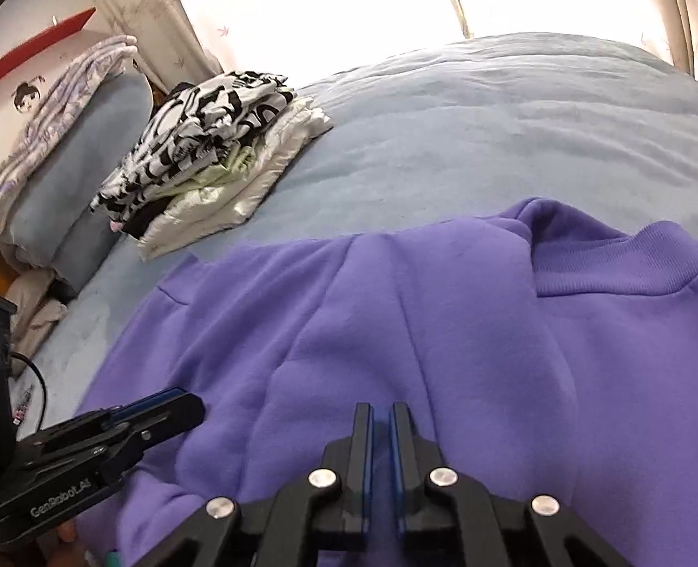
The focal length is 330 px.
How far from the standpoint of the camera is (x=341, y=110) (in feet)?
1.886

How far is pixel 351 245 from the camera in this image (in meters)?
0.204

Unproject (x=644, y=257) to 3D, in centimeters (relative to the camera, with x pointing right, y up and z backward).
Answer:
(17.0, 2.2, -13.6)

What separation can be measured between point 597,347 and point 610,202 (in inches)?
5.67

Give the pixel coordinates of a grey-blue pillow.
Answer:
(65, 170)

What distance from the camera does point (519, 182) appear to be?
9.43 inches

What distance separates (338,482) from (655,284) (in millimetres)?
183

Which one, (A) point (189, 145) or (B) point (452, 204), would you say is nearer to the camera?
(B) point (452, 204)

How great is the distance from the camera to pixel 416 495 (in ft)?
0.224

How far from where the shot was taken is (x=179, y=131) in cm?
33.6

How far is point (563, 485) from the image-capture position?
7.8 centimetres

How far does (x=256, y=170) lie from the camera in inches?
16.12

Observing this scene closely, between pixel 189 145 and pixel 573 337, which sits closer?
pixel 573 337

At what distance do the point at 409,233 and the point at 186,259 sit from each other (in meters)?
0.230

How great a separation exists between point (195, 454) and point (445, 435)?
0.124m

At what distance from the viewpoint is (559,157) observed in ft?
0.814

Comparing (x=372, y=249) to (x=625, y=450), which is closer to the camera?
(x=625, y=450)

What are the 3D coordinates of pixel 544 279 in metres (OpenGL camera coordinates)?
(0.102, 0.004, -0.152)
